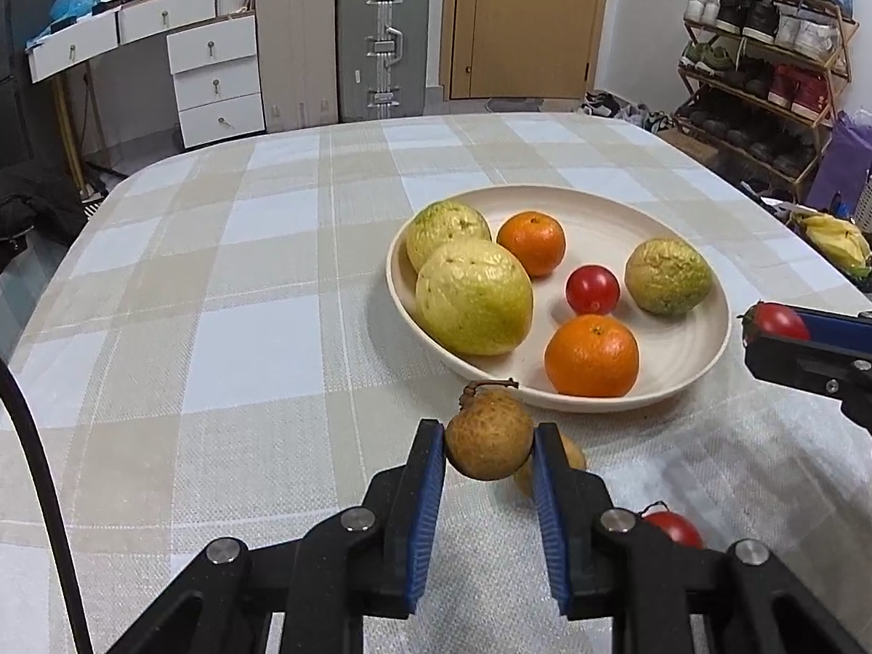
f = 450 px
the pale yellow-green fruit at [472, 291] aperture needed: 0.061 metres
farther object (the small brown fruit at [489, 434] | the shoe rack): the shoe rack
